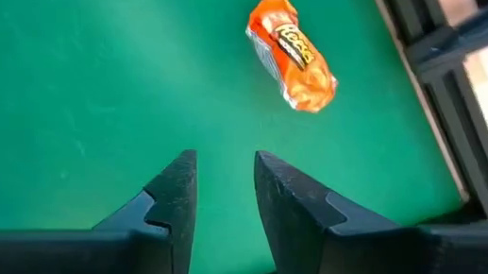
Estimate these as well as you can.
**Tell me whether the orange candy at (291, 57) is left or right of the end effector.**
Right

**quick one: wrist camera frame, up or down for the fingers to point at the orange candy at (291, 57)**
Up

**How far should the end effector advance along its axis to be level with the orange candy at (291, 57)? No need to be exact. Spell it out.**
Nine centimetres

